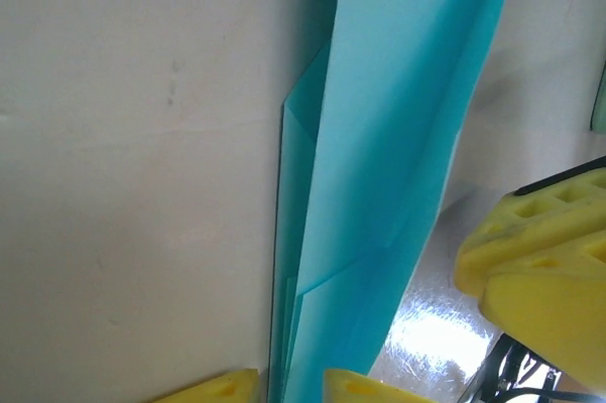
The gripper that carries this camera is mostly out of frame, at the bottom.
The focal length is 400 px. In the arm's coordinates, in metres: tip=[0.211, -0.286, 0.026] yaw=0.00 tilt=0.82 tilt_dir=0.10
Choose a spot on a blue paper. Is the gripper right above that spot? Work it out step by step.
Blue paper: at (367, 150)
Going straight down, the gripper lands at: (255, 366)
Offset right in the image ~ 0.039 m
Offset up in the image ~ 0.050 m
Image right, in the arm's axes = (cos(yaw), sin(yaw)) = (cos(0.00), sin(0.00)) = (1.000, 0.000)
Image up, in the arm's axes = (-sin(yaw), cos(yaw)) = (0.000, 1.000)
Move = offset right * image right + offset up * image up = 0.039 * (1.000, 0.000) + 0.050 * (0.000, 1.000) = (0.039, 0.050) m
Goal = tip + move = (0.211, -0.286) + (0.039, 0.050) = (0.250, -0.236) m
Distance to move = sqrt(0.039**2 + 0.050**2) = 0.063 m
Lined up (within 0.02 m)? 0.063 >= 0.02, so no
